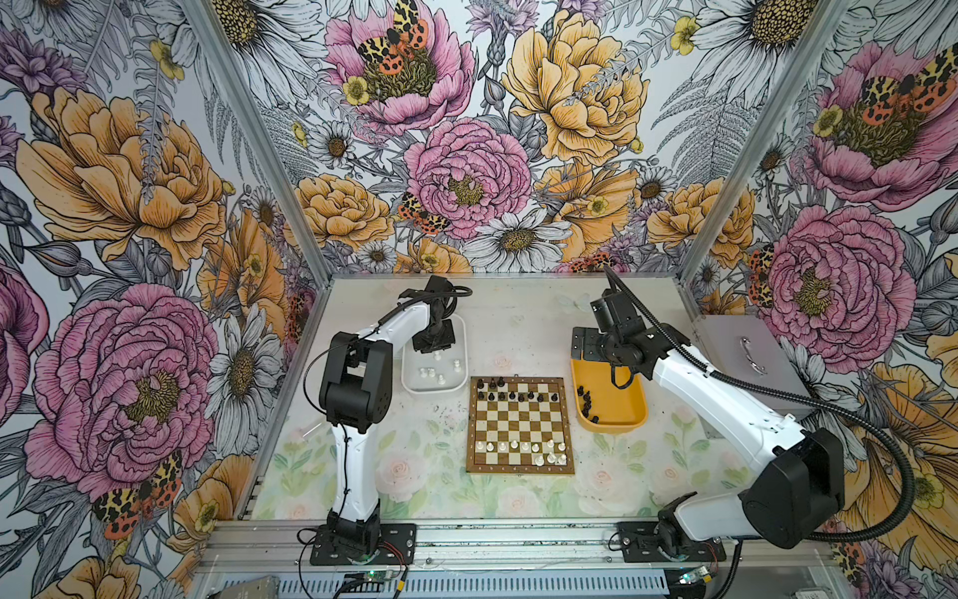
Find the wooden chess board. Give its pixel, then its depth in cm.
(505, 412), 92.0 cm
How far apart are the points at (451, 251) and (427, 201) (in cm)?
19.5
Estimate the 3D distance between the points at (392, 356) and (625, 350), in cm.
36.4
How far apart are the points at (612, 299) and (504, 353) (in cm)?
47.1
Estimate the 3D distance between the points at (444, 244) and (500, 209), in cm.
21.7
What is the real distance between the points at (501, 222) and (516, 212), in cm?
5.6
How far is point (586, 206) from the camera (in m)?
1.097
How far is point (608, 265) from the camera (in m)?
1.276
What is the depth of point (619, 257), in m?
1.246
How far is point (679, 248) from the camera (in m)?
1.223
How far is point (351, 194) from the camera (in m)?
1.061
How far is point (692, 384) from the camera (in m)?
0.515
